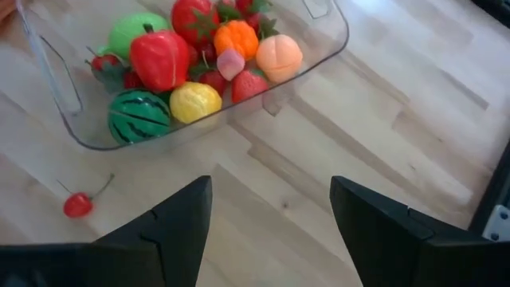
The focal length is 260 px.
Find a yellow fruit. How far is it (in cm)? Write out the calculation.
Position in the image: (195, 99)
Opposite edges: (170, 110), (215, 90)
Apparent size = √((215 - 170)² + (110 - 90)²) = 49 px
Physical size ≈ 5.1 cm
Distance from the camera = focal length · physical size / apparent size = 260 · 5.1 / 49 = 27.1 cm
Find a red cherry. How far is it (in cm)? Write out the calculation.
Position in the image: (78, 206)
Opposite edges: (69, 197), (86, 214)
Apparent size = √((86 - 69)² + (214 - 197)²) = 24 px
Physical size ≈ 2.4 cm
Distance from the camera = focal length · physical size / apparent size = 260 · 2.4 / 24 = 26.0 cm
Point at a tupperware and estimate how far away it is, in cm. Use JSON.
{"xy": [68, 25], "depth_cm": 31.6}
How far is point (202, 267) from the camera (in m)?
0.277
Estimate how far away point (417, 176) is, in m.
0.332
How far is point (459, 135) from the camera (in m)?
0.354
